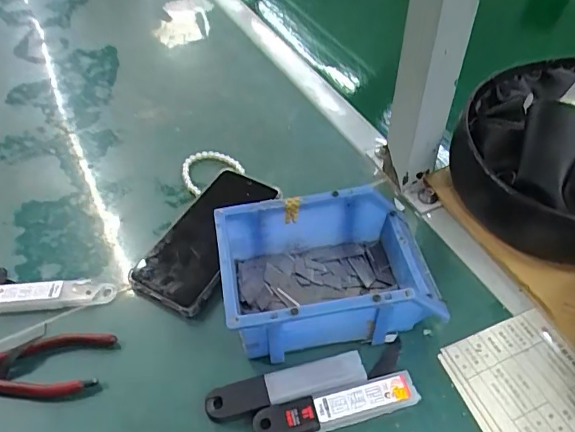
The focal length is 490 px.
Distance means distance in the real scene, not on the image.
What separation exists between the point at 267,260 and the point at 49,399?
0.221 metres

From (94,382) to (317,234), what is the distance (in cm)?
23.4

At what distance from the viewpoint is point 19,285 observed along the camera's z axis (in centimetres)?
46.1

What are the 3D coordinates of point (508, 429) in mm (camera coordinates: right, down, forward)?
(169, 164, 375)

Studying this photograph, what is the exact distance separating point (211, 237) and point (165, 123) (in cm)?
25.6

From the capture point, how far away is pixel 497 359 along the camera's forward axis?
1.360ft

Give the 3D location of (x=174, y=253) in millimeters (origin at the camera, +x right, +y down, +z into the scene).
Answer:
(-110, 37, 478)

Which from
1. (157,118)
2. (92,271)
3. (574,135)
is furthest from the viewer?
(157,118)

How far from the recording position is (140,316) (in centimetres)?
45.1

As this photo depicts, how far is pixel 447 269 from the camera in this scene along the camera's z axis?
48.4 centimetres

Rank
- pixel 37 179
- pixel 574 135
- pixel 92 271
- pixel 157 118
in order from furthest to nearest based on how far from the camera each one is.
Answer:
pixel 157 118, pixel 37 179, pixel 92 271, pixel 574 135

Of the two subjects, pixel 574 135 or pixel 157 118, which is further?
pixel 157 118

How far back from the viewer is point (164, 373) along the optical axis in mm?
417

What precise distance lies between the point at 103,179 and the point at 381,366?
15.02 inches

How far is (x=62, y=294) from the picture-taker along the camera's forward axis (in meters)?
0.458

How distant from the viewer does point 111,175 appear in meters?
0.574

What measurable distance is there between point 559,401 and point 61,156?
0.586 m

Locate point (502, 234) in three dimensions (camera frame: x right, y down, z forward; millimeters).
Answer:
(210, 18, 478)

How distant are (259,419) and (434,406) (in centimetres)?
14.1

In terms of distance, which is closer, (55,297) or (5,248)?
(55,297)

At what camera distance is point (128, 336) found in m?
0.440

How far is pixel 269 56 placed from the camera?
2.442ft
